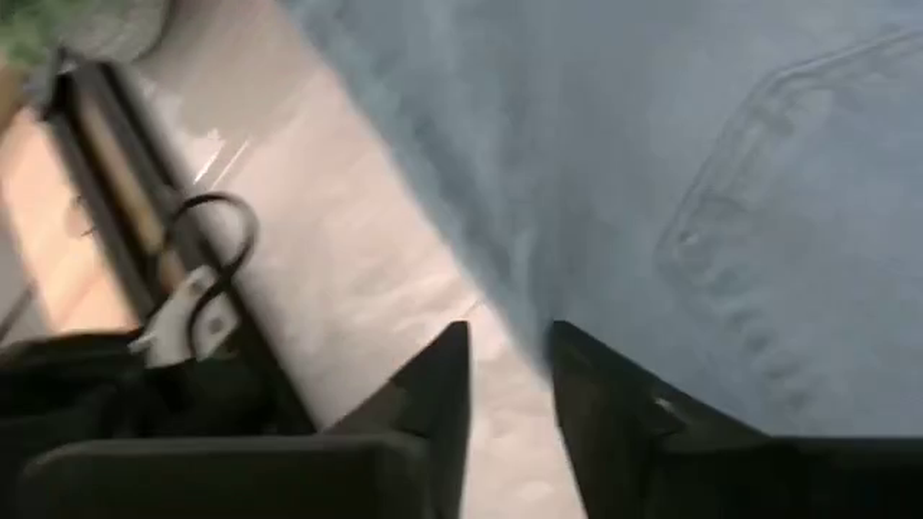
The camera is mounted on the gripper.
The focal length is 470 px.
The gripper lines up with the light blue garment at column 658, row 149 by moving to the right.
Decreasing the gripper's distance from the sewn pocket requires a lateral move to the right.
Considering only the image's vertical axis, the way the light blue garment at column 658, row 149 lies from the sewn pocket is up.
